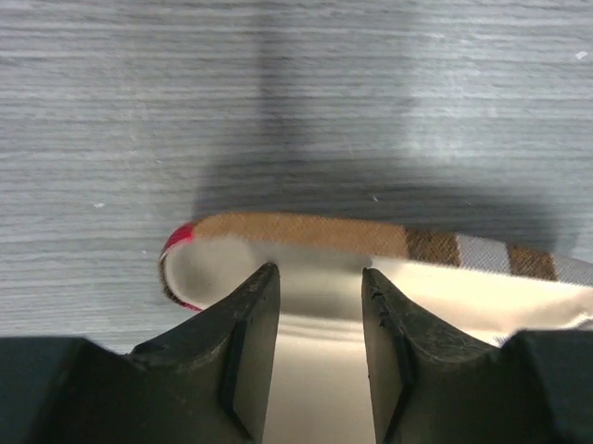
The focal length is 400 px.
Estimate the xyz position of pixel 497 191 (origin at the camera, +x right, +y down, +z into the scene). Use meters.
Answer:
(0.073, -0.011, 0.140)

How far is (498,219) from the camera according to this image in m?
0.147

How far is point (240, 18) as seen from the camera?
0.108m

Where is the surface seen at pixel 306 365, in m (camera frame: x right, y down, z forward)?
(0.004, 0.061, 0.168)

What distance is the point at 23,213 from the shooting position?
5.37 inches

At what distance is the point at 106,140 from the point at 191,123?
0.086 ft

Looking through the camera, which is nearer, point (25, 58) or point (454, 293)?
point (25, 58)

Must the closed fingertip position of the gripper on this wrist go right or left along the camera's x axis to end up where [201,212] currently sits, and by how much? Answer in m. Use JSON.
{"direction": "left", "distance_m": 0.041}

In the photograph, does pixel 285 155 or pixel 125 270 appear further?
pixel 125 270

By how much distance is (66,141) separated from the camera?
0.124 meters

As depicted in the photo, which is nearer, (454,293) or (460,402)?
(460,402)

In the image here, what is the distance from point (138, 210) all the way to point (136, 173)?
1.4cm

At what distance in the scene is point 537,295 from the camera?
0.142 metres

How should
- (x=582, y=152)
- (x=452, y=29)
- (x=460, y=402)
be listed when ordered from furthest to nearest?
(x=582, y=152) > (x=452, y=29) > (x=460, y=402)

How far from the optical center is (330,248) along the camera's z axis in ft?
0.432

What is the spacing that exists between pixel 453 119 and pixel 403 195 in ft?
0.099

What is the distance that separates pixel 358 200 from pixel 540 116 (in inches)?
2.61

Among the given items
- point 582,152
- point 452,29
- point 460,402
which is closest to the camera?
point 460,402

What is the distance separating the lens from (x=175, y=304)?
0.161 metres

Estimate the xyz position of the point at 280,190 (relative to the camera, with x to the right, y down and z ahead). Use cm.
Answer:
(-0.5, -1.1, 13.6)

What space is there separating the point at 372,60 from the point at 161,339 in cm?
9.2

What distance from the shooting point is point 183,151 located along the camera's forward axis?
5.03 inches

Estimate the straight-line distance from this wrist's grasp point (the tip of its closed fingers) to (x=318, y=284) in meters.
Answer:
0.004

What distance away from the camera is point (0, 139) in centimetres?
12.3

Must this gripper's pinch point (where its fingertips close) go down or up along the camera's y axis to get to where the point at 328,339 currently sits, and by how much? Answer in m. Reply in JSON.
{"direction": "down", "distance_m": 0.030}

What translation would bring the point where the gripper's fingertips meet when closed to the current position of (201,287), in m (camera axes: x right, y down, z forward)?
(-0.043, 0.005, 0.001)

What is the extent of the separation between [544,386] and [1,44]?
139 millimetres
